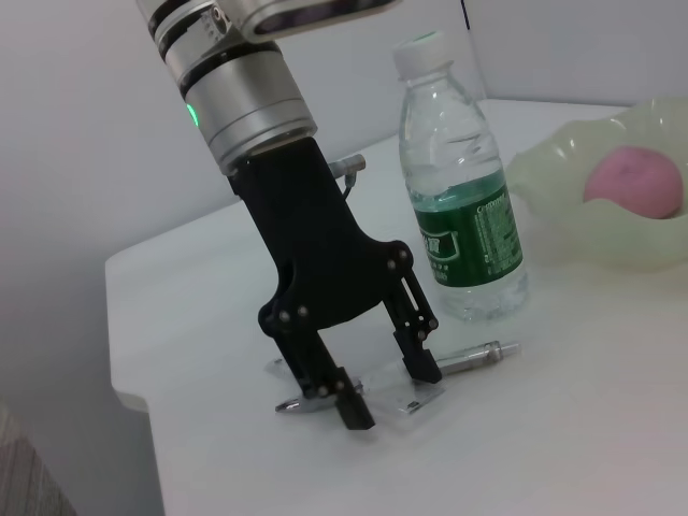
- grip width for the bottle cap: 20 mm
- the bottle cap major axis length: 29 mm
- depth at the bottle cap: 363 mm
